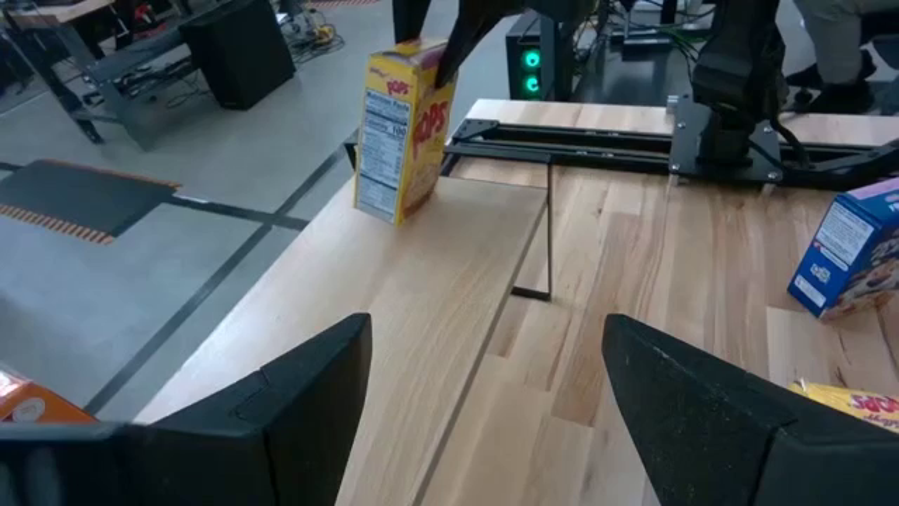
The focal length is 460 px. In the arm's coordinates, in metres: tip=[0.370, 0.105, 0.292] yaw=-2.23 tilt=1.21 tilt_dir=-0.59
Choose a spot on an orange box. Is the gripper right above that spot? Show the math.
Orange box: at (30, 402)
Where the gripper would land: below the picture
Error right in the picture ≈ -0.178 m
Error up in the picture ≈ 0.021 m
Picture right, in the arm's axes = (cos(yaw), sin(yaw)) = (cos(-2.23), sin(-2.23)) = (-0.612, -0.790)
Picture up, in the arm's axes = (-sin(yaw), cos(yaw)) = (0.790, -0.612)
Move = error right · picture right + error up · picture up = -0.178 · (-0.612, -0.790) + 0.021 · (0.790, -0.612) = (0.126, 0.128) m
Goal = tip + move = (0.370, 0.105) + (0.126, 0.128) = (0.496, 0.233) m
Distance to move = √(0.126² + 0.128²) = 0.180 m
Lined up (within 0.02 m)? 0.180 ≥ 0.02, so no
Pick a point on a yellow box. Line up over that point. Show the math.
Yellow box: at (403, 128)
Where the gripper would land: below the picture
Error right in the picture ≈ -0.053 m
Error up in the picture ≈ 0.226 m
Picture right, in the arm's axes = (cos(yaw), sin(yaw)) = (cos(-2.23), sin(-2.23)) = (-0.612, -0.790)
Picture up, in the arm's axes = (-sin(yaw), cos(yaw)) = (0.790, -0.612)
Move = error right · picture right + error up · picture up = -0.053 · (-0.612, -0.790) + 0.226 · (0.790, -0.612) = (0.211, -0.096) m
Goal = tip + move = (0.370, 0.105) + (0.211, -0.096) = (0.581, 0.009) m
Distance to move = √(0.211² + (-0.096)²) = 0.232 m
Lined up already (within 0.02 m)? 0.232 ≥ 0.02, so no
